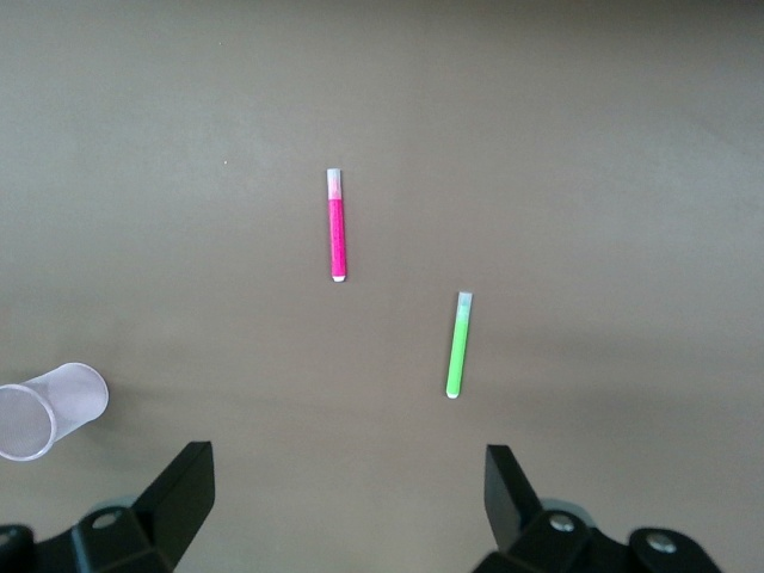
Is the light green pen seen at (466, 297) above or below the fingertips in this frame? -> Above.
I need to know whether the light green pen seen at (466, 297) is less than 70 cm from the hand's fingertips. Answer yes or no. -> Yes.
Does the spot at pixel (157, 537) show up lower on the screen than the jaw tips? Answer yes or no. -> Yes.
